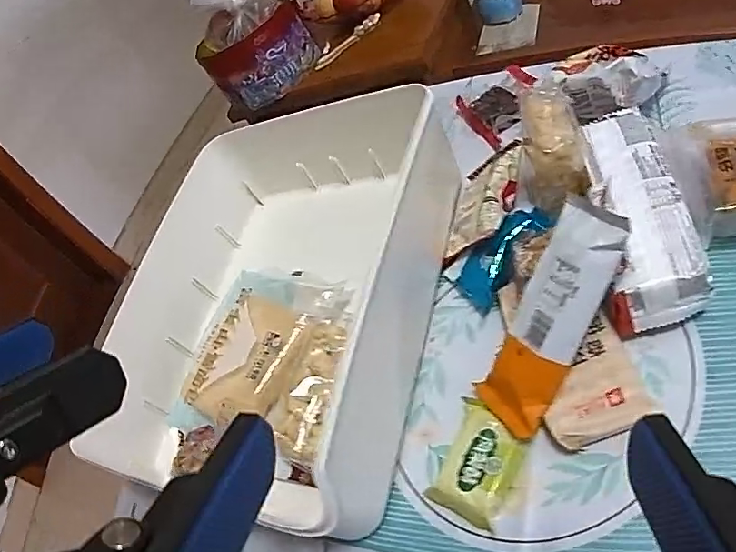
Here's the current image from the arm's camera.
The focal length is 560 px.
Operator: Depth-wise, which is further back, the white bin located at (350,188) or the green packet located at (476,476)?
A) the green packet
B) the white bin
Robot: B
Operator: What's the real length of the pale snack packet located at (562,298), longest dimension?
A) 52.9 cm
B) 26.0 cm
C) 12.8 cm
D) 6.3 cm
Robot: C
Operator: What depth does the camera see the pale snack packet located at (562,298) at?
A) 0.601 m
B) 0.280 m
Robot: B
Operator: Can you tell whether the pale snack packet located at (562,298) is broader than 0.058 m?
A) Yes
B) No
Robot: B
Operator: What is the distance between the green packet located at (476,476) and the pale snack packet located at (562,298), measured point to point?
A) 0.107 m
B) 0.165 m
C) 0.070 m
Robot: A
